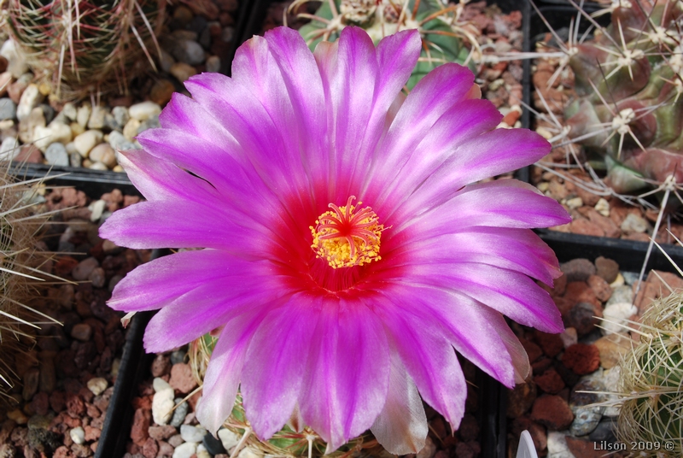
Estimate how far from the lens the red lava rock at [552, 412] is. Roughly is fine. Write numbers in words. twenty-one centimetres
Estimate how far from the lens the magenta petal at [480, 250] is. Roughly is fine. Write numbers in words. sixteen centimetres
If I drew a straight line from the red lava rock at [552, 412] to the flower stigma at [347, 236], how long would it be? Roughly is fine. Write numbers in words. six centimetres
The flower stigma at [347, 236] is how far from the camera? Roughly is fine. Write numbers in words. eighteen centimetres
Could you figure out which of the point at [168, 42] and the point at [286, 309] is farther away? the point at [168, 42]
